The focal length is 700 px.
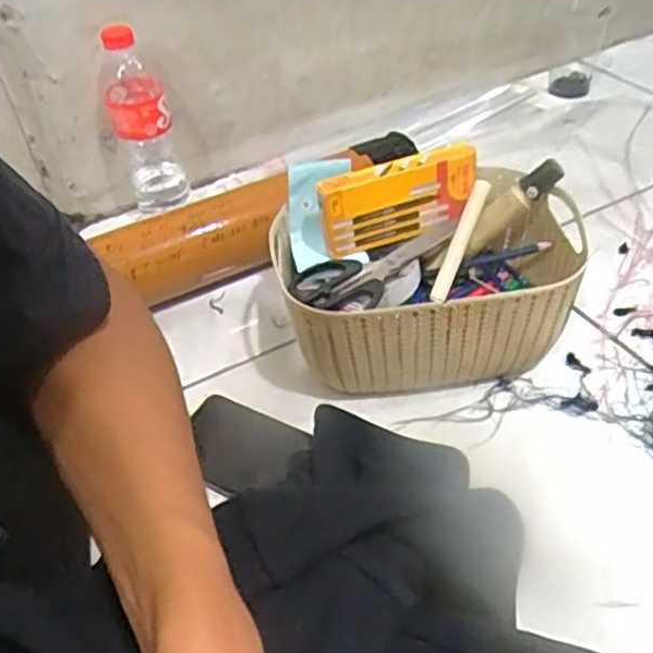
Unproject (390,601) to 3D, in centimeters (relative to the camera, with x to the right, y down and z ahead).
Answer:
(3.0, 12.8, 32.6)

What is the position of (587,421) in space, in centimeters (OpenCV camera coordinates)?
(21.2, 7.7, 56.6)

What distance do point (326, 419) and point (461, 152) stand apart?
0.299m

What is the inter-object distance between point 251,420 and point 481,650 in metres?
0.313

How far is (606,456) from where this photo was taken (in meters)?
0.540

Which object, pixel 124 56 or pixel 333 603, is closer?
pixel 333 603

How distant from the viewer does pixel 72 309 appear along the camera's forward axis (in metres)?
0.310

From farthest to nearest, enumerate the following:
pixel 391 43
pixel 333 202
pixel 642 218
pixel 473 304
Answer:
pixel 391 43 > pixel 642 218 > pixel 333 202 > pixel 473 304

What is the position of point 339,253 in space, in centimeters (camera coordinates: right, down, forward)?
(1.2, -6.7, 63.6)

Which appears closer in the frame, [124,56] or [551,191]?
[551,191]

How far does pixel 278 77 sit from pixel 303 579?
0.670 metres

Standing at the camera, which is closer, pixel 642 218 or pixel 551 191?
pixel 551 191

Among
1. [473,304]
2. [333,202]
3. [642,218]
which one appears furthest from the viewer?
[642,218]

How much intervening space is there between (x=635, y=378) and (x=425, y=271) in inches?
8.01

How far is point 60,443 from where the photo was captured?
1.031 ft

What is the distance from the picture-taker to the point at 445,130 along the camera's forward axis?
3.128 ft

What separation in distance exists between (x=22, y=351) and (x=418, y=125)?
75.9 cm

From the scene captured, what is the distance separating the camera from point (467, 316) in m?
0.538

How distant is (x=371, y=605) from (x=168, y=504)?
0.114 m

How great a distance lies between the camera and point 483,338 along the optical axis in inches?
22.21

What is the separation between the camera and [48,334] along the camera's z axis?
30.5cm

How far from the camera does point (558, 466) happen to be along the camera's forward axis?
1.748ft

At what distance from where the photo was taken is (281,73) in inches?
33.27
